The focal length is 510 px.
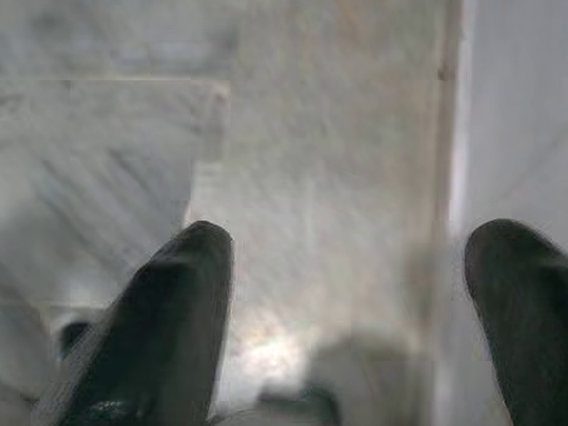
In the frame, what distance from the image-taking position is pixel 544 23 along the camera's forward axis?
1.246 feet

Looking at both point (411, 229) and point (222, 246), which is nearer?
point (222, 246)

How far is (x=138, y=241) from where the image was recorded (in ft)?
2.23

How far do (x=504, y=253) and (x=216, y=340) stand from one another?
0.05 metres

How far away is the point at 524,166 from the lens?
400 mm

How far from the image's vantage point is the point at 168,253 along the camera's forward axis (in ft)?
0.27

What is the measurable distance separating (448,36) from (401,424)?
504 mm

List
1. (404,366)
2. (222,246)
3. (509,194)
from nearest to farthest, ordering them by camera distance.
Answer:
1. (222,246)
2. (509,194)
3. (404,366)

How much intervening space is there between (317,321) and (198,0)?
1.598ft

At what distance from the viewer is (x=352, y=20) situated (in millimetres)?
717

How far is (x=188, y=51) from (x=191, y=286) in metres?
0.71

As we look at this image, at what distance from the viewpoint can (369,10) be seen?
2.356 ft

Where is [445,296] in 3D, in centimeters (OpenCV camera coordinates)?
(18.9, 9.7, 58.4)

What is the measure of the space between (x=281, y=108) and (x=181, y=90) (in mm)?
143

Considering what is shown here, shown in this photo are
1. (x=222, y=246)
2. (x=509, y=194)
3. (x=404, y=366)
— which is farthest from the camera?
(x=404, y=366)

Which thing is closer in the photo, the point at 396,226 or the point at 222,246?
the point at 222,246

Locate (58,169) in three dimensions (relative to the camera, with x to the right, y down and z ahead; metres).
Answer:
(-0.306, -0.059, 0.709)

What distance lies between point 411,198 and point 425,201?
1.8 cm

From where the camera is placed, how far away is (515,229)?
3.61 inches

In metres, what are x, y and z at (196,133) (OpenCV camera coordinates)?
(-0.119, -0.108, 0.702)

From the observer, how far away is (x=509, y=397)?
8.3 cm

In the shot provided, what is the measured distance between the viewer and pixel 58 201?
69.9 cm
